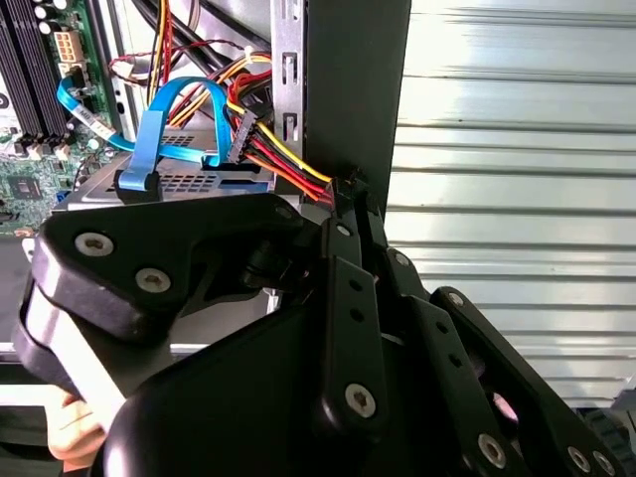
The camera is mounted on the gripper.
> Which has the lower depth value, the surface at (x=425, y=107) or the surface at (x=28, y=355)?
the surface at (x=28, y=355)
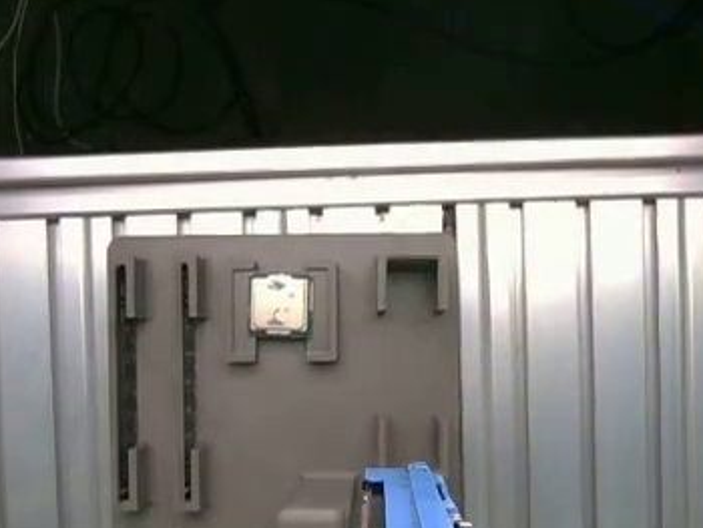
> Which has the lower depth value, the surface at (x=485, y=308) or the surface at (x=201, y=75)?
the surface at (x=485, y=308)
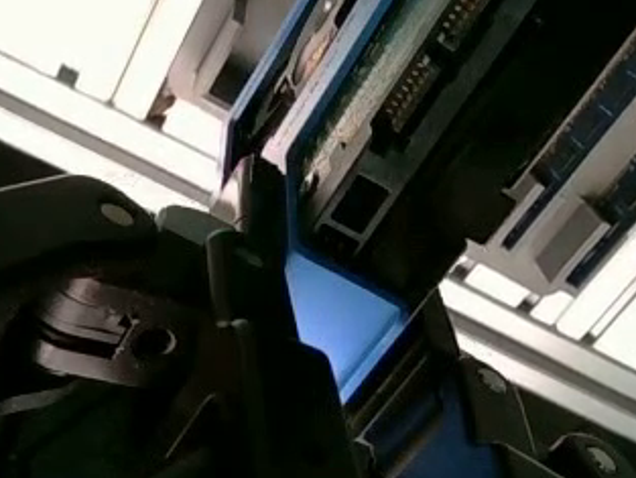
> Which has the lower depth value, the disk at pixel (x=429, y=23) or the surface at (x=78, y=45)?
the disk at pixel (x=429, y=23)
